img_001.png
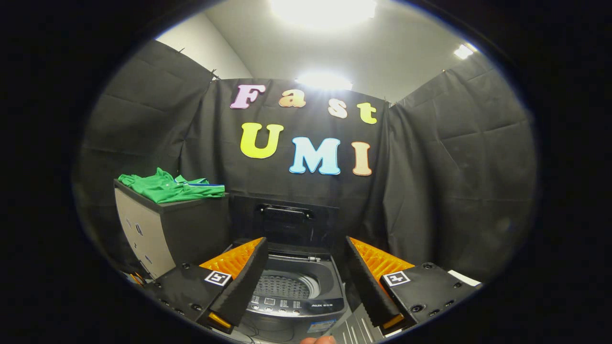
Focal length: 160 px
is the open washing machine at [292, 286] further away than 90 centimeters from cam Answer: No
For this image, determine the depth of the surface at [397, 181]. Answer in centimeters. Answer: Somewhere near 95.4 centimeters.
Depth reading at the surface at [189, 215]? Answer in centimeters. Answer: Approximately 27.6 centimeters.
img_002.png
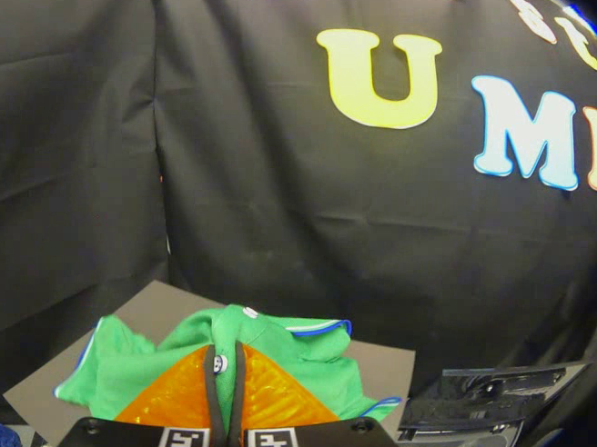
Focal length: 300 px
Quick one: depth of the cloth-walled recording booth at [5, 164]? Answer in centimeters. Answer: That's 40.3 centimeters.
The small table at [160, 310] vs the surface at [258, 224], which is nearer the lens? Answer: That would be the small table at [160, 310].
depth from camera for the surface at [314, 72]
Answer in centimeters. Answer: I'd estimate 69.4 centimeters.
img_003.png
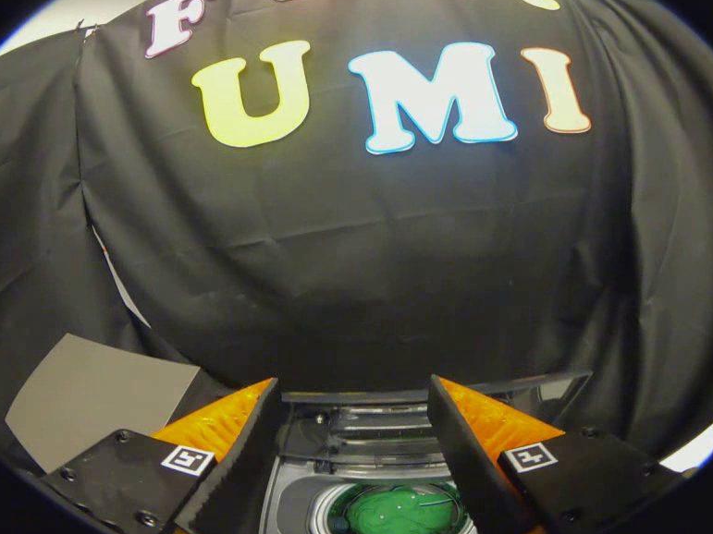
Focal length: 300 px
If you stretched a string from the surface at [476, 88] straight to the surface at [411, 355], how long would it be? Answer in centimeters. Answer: Close to 88.4 centimeters.
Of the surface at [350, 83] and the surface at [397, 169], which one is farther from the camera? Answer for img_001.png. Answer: The surface at [350, 83], by depth.
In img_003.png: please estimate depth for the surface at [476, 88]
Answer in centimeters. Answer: Close to 54.7 centimeters.
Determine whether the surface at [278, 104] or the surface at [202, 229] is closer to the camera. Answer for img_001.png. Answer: The surface at [202, 229] is closest.
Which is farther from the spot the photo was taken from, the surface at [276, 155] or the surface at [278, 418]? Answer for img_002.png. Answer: The surface at [276, 155], I'd say.
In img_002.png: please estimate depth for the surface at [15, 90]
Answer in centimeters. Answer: 36.3 centimeters, roughly.
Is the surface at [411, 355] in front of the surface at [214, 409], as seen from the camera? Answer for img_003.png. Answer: No
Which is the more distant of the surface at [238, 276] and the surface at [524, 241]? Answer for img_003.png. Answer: The surface at [238, 276] is deeper.
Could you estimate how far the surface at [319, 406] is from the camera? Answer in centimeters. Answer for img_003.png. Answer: Around 25.3 centimeters.
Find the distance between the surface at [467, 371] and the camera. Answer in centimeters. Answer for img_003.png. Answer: About 94.6 centimeters.
